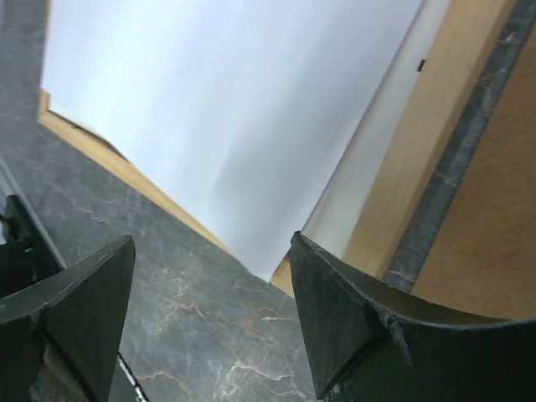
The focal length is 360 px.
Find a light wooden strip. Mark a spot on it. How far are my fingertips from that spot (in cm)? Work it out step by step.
Where the fingertips would meet: at (211, 243), depth ≈ 15.0 cm
Light wooden strip: at (474, 18), depth ≈ 12.3 cm
Ahead = object depth - fingertip depth = 12.3 - 15.0 = -2.7 cm
Right of the fingertips ≈ 9.0 cm
Down from the fingertips ≈ -8.0 cm
Straight-line distance = sqrt(ahead^2 + right^2 + down^2) = sqrt((-2.7)^2 + 9.0^2 + (-8.0)^2) = 12.3 cm
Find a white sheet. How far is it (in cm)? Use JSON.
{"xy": [223, 87], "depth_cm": 20.6}
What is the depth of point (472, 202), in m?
0.13
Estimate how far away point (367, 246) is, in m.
0.15
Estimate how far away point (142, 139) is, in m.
0.26
